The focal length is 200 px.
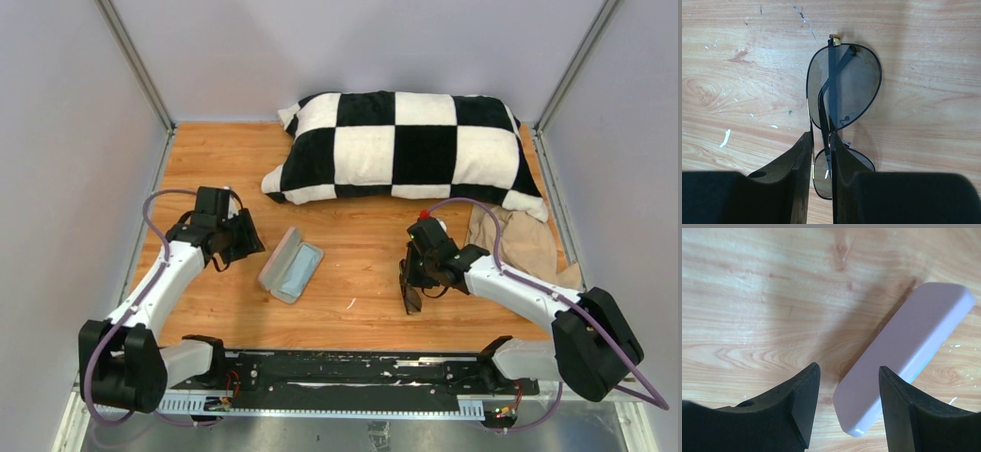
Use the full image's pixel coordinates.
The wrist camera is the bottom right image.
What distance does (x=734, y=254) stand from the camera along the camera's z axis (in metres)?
0.177

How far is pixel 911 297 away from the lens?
0.668ft

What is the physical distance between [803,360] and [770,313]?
62 mm

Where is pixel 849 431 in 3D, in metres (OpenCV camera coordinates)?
(0.016, 0.080, 0.174)

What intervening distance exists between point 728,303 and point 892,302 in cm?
16.6

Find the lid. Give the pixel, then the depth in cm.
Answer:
[909, 349], 16.6 cm

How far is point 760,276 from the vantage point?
0.614 ft

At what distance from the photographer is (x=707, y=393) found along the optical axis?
0.704ft

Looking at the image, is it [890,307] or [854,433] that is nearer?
[854,433]

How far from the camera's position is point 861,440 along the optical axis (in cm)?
29.4

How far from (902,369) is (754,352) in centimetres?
14.5

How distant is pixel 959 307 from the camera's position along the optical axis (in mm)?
151

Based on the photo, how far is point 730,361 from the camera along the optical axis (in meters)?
0.209

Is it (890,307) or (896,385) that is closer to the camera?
(896,385)

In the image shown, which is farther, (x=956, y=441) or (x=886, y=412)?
(x=886, y=412)

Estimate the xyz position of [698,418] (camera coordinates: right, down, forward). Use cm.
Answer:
(-2.4, 1.4, 3.8)

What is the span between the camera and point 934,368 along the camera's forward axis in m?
0.279

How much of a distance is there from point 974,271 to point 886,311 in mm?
129
